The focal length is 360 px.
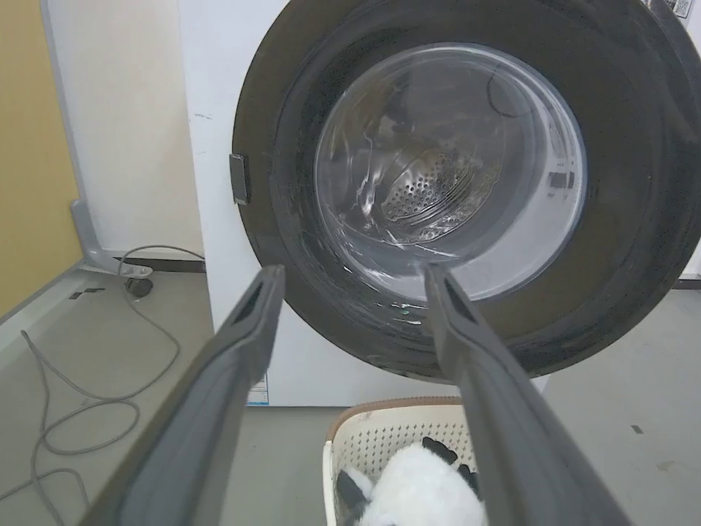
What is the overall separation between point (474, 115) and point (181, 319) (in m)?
0.843

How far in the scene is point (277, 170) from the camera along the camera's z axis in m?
0.446

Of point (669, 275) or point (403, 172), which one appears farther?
point (403, 172)

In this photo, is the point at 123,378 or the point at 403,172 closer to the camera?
the point at 403,172

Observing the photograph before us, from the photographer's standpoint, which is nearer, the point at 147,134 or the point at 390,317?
the point at 390,317

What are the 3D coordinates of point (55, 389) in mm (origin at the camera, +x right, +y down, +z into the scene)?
(-604, 259, 731)

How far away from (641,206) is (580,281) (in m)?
0.103

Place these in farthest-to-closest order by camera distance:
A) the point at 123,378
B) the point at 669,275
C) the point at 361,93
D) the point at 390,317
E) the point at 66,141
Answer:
the point at 66,141, the point at 123,378, the point at 390,317, the point at 361,93, the point at 669,275

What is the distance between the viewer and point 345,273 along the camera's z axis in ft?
1.741

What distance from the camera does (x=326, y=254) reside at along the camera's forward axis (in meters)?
0.518

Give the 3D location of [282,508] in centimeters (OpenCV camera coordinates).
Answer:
(-10.6, 37.9, 55.6)

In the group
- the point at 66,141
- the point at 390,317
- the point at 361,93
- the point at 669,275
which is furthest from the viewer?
the point at 66,141

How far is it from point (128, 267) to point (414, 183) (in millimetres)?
931

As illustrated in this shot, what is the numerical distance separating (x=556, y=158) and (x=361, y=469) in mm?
544

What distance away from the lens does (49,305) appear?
94.2 centimetres

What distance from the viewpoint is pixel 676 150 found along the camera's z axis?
305 millimetres

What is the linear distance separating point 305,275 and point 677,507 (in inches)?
28.80

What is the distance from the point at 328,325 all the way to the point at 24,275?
800mm

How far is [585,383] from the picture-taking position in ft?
2.644

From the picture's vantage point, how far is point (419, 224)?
55.6 cm

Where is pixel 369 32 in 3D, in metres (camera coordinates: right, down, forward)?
(0.020, -0.245, 0.369)

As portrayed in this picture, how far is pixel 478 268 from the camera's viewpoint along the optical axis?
21.40 inches

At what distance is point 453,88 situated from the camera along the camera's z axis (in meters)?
0.439
